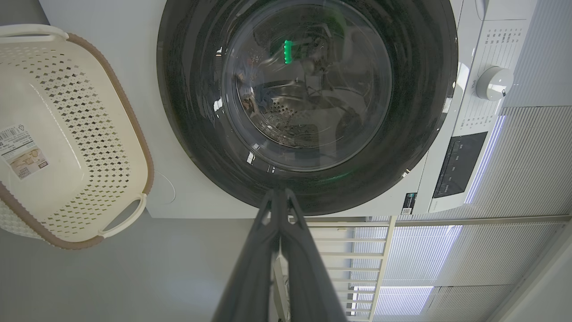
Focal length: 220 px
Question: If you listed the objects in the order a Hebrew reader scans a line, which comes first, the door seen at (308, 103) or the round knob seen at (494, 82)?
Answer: the round knob

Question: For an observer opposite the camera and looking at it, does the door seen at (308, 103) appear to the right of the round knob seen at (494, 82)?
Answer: yes

